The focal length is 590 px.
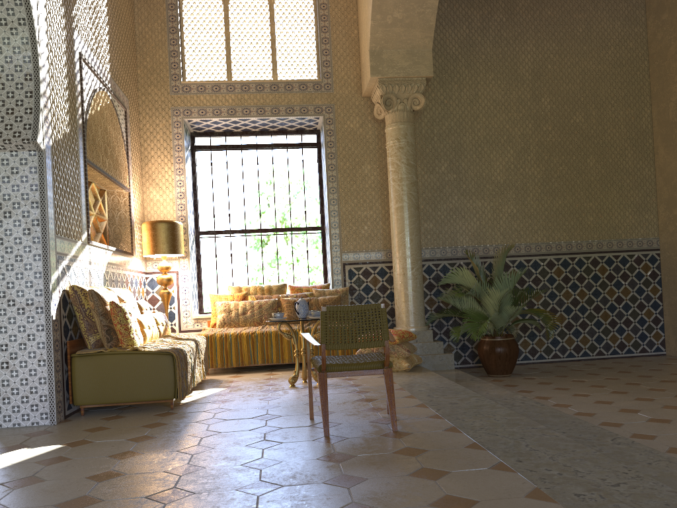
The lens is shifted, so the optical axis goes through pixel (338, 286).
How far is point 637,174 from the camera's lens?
12647 millimetres

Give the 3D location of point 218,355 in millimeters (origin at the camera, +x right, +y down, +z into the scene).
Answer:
(-2129, 1220, 10386)

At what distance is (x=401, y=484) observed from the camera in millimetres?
3961

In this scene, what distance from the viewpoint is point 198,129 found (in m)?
12.5

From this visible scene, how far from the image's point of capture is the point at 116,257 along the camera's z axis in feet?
31.1

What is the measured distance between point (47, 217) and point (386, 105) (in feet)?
22.2

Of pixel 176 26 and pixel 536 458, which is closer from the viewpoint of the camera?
pixel 536 458

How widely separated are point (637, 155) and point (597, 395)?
6.59 metres

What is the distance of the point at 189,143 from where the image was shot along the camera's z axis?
40.7 feet

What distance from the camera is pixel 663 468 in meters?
4.59

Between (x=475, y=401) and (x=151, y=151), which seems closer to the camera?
(x=475, y=401)

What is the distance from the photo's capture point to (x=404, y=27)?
1079 centimetres

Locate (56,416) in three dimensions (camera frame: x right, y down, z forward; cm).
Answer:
(-317, 146, 658)

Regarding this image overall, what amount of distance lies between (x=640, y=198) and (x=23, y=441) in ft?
40.4

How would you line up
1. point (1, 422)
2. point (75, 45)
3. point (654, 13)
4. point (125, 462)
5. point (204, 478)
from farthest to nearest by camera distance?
point (654, 13) > point (75, 45) > point (1, 422) > point (125, 462) > point (204, 478)

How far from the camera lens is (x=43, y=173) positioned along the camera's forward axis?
6599mm

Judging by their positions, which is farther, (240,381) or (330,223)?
(330,223)

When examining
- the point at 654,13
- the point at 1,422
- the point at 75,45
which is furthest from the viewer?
the point at 654,13

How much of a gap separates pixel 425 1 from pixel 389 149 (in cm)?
267

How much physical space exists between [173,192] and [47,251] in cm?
529

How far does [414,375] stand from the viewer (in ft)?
29.7

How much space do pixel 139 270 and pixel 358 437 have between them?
7118mm

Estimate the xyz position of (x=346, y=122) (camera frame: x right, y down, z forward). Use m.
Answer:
(0.17, -3.39, 12.04)
